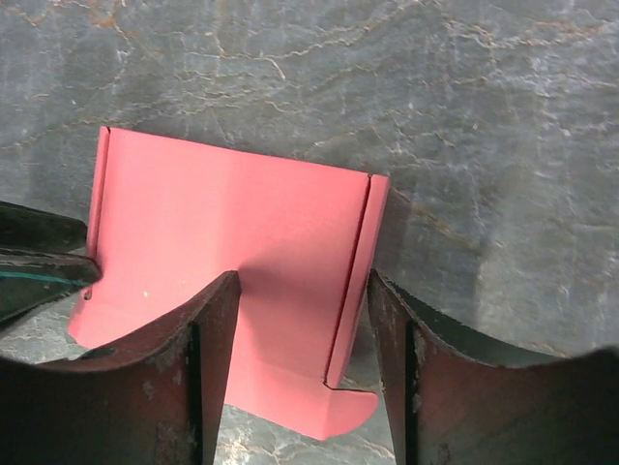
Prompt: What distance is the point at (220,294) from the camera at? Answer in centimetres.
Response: About 11.8 centimetres.

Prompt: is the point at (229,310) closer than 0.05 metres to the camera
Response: no

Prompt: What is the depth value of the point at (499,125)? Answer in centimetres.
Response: It's 14.3 centimetres away.

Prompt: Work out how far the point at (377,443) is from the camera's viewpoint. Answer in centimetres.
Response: Around 16.5 centimetres.

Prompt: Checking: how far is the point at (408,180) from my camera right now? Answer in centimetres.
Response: That's 15.4 centimetres.

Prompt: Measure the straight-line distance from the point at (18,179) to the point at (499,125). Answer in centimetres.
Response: roughly 25.2 centimetres

